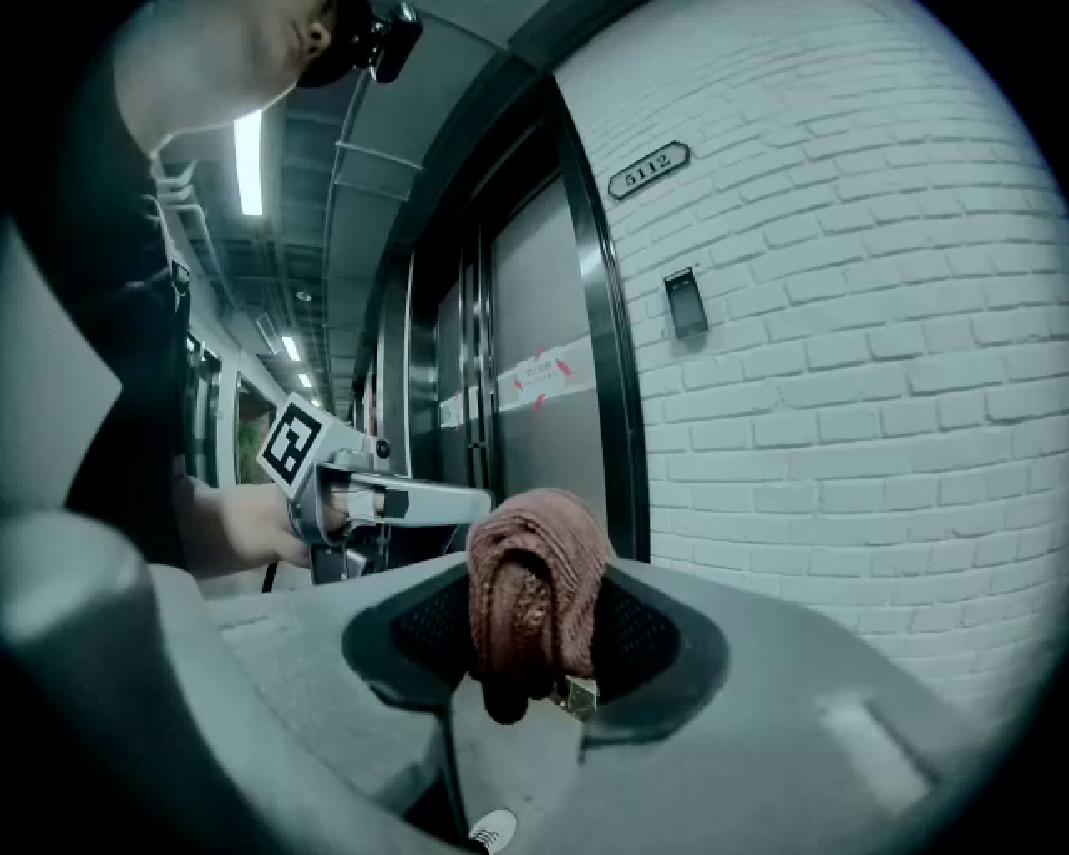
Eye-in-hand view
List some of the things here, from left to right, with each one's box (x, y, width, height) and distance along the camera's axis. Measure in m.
1. gray double door: [436, 177, 172, 347]; 1.231 m
2. black card reader: [665, 267, 43, 72]; 0.466 m

